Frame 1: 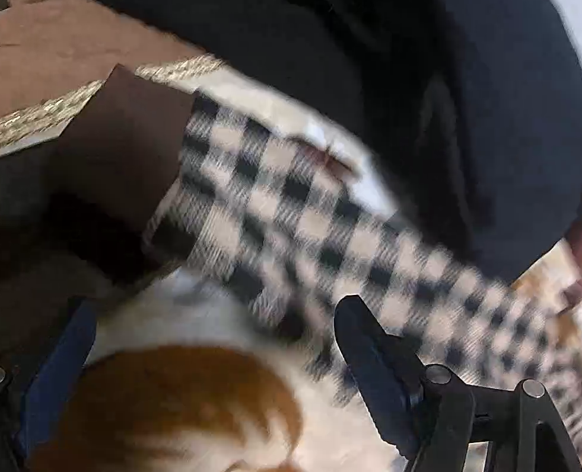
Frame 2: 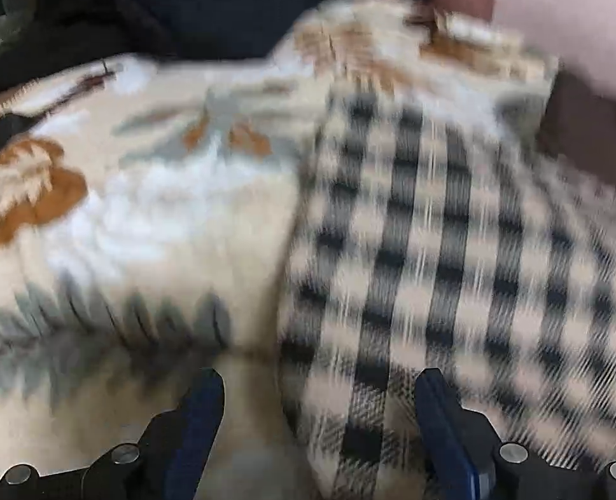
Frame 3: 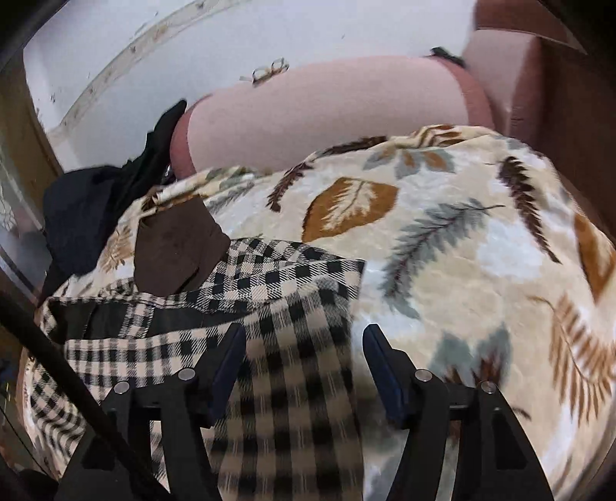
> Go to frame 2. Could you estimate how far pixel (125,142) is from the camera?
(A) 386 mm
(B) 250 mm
(B) 250 mm
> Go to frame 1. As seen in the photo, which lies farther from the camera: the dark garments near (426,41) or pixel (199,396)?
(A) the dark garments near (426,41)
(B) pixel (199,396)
(A) the dark garments near (426,41)
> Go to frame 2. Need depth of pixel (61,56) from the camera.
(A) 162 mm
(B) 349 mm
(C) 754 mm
(B) 349 mm
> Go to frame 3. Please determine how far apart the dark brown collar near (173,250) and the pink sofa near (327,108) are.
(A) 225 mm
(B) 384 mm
(B) 384 mm
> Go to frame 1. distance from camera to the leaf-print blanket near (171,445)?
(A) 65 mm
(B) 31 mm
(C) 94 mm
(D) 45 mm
(C) 94 mm
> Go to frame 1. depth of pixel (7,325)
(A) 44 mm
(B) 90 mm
(B) 90 mm
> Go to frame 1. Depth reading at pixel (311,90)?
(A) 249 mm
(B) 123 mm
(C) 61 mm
(A) 249 mm
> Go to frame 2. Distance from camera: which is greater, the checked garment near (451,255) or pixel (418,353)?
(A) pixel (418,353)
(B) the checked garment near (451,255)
(B) the checked garment near (451,255)
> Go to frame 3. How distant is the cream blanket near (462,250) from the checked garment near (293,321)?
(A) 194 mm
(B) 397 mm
(A) 194 mm
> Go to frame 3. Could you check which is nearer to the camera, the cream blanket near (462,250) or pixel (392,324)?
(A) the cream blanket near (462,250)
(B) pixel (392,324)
(B) pixel (392,324)
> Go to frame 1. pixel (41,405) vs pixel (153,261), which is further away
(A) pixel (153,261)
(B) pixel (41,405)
(A) pixel (153,261)
